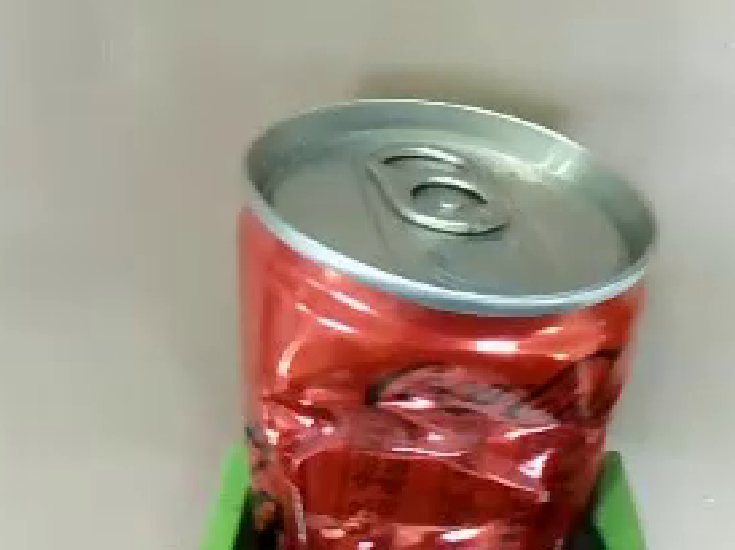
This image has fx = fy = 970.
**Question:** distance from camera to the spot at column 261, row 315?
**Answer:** 11.1 cm

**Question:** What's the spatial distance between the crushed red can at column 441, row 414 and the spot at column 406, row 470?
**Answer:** 0.8 cm

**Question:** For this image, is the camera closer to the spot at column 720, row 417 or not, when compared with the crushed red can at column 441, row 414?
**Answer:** no

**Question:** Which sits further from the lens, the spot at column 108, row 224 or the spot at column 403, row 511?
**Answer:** the spot at column 108, row 224

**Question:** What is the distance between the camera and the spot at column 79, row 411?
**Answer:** 16.2 cm

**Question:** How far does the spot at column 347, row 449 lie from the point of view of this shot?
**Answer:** 10.9 cm

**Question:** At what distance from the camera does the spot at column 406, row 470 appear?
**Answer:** 10.9 cm

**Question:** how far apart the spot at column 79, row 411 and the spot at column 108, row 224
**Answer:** 3.8 cm

